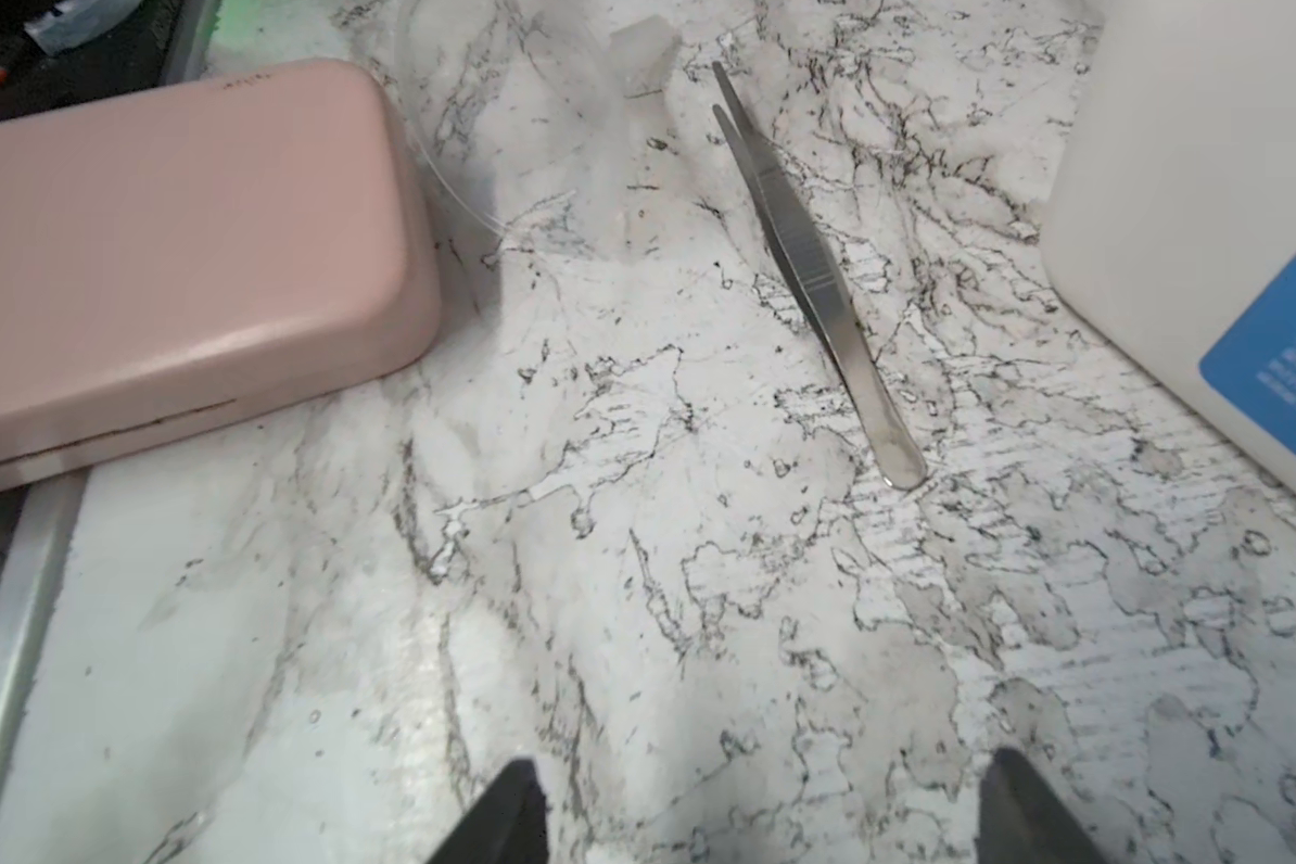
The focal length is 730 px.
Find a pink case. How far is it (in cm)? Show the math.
Pixel: (30, 295)
Edges: (11, 122), (102, 460)
Apparent size = √((102 − 11)² + (460 − 122)²) = 350 px
True size ≈ 7.1 cm
Depth = focal length × true size ÷ apparent size = 730 × 7.1 ÷ 350 = 14.8 cm
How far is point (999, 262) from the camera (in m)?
0.18
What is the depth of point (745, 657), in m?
0.14
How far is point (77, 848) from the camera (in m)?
0.13
